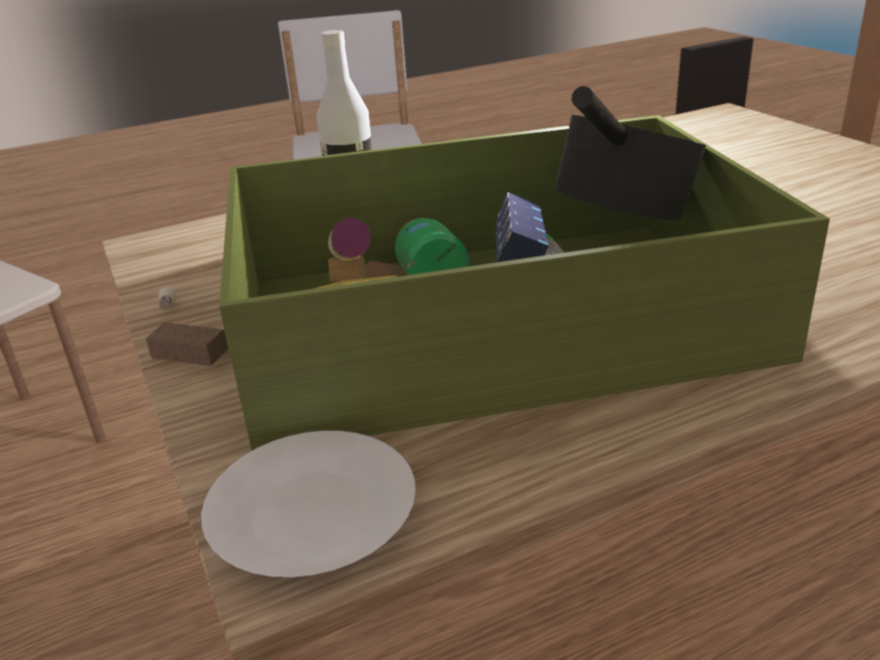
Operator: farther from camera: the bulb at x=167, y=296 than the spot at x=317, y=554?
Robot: Yes.
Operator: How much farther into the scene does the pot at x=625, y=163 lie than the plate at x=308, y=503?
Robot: 0.211 meters.
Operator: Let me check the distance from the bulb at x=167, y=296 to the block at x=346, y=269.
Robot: 0.248 meters.
